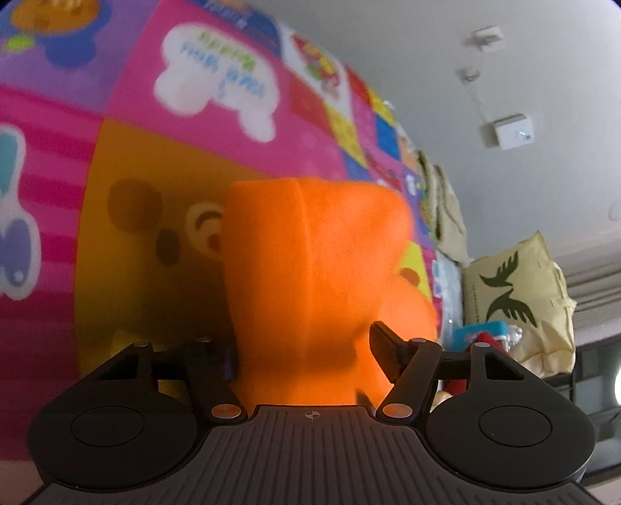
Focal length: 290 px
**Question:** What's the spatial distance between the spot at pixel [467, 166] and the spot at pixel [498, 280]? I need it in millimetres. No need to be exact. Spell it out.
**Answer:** Four hundred eighty-one millimetres

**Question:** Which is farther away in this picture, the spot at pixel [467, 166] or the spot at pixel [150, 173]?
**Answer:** The spot at pixel [467, 166]

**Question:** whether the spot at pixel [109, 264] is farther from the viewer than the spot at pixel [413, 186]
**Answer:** No

